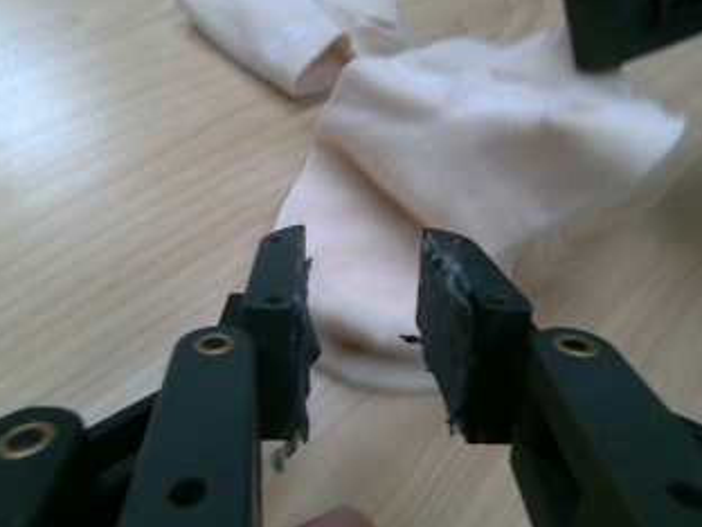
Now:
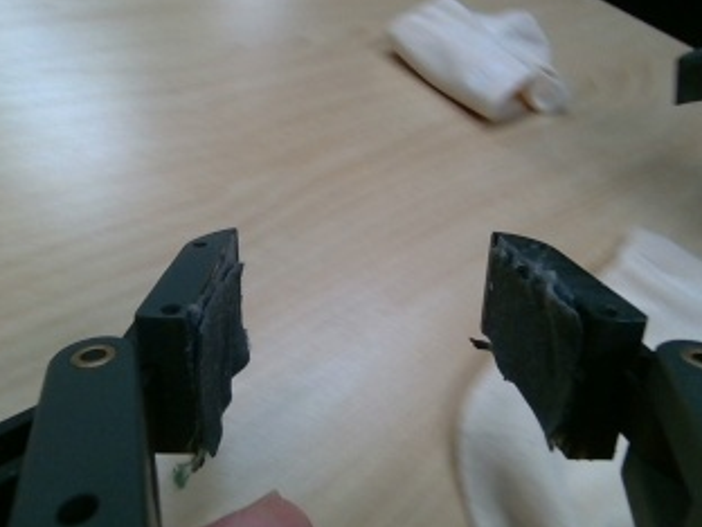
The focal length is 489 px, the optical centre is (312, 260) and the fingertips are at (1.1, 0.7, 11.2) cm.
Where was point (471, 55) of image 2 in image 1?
[269, 16]
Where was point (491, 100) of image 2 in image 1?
[292, 73]
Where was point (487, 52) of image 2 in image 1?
[290, 10]
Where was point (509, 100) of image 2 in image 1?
[315, 68]
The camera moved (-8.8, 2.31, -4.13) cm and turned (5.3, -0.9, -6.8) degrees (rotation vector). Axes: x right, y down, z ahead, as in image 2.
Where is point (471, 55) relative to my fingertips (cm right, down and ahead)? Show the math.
Same point in image 1: (269, 16)
Lens distortion: small
With the camera's turn undone = (269, 16) rotated by (-5.3, 0.9, 6.8) degrees = (304, 67)
Parallax in x = 304 - 471 = -167 px
Pixels from centre = 304 - 312 = -8 px
Depth = (focal length × move right - pixels from centre × move ahead) / parallax = (489 × (-8.8) - (-8) × (-4.13)) / (-167) = (-4303.2 - 33.04) / (-167) = -4336.24 / (-167) = 26.0 cm
Right of the camera ≈ 8.5 cm
Down from the camera ≈ -11.0 cm
Offset = (right, down, depth) - fingertips = (8.5, -11.0, 26.0) - (1.1, 0.7, 11.2) = (7.4, -11.7, 14.8) cm
Between the fingers? no
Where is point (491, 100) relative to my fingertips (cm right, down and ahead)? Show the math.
Same point in image 1: (292, 73)
Lens distortion: small
With the camera's turn undone = (292, 73) rotated by (-5.3, 0.9, 6.8) degrees = (319, 123)
Parallax in x = 319 - 491 = -172 px
Pixels from centre = 319 - 312 = 7 px
Depth = (focal length × move right - pixels from centre × move ahead) / parallax = (489 × (-8.8) - 7 × (-4.13)) / (-172) = (-4303.2 - (-28.91)) / (-172) = -4274.29 / (-172) = 24.9 cm
Right of the camera = (x - centre x) × depth / focal length = (491 - 312) × 24.9 / 489 = 9.1 cm
Down from the camera = (y - centre y) × depth / focal length = (100 - 260) × 24.9 / 489 = -8.1 cm
Offset = (right, down, depth) - fingertips = (9.1, -8.1, 24.9) - (1.1, 0.7, 11.2) = (8.0, -8.8, 13.7) cm
Between the fingers? no
